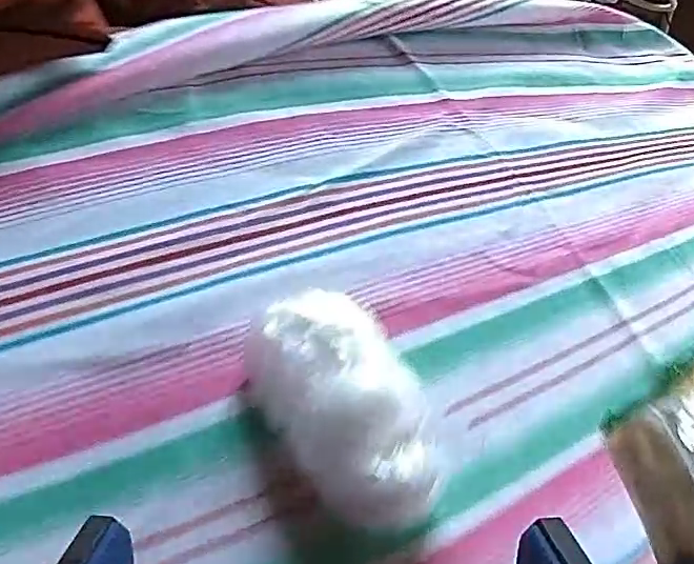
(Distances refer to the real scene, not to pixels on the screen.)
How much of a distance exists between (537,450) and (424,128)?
6.35 inches

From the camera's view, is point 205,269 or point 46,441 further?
point 205,269

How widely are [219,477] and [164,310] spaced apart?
2.29 inches

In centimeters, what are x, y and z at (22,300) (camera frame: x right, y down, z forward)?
(-10.3, 0.4, 18.8)

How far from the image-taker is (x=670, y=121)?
1.355ft

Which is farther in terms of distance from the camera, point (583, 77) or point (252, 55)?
point (583, 77)

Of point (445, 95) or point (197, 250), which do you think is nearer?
point (197, 250)

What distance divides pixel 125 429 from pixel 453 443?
0.344 ft

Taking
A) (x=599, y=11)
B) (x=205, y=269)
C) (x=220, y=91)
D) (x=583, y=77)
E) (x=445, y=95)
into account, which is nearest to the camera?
(x=205, y=269)

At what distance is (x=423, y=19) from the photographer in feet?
1.121

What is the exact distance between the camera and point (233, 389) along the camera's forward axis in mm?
194

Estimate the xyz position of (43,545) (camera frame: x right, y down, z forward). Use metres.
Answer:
(-0.081, 0.068, 0.147)

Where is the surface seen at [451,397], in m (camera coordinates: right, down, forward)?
(0.036, 0.039, 0.217)

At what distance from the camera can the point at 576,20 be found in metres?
0.428

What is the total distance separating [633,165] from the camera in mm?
350

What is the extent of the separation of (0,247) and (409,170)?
170mm

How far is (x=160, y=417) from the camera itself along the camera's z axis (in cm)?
18.1

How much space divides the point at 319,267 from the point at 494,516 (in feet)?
0.347

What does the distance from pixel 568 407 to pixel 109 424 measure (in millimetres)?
162

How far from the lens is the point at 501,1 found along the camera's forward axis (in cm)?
37.1

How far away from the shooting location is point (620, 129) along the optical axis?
0.375 meters

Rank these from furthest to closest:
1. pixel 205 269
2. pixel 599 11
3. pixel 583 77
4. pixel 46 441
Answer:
pixel 599 11 → pixel 583 77 → pixel 205 269 → pixel 46 441

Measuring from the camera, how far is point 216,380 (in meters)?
0.194
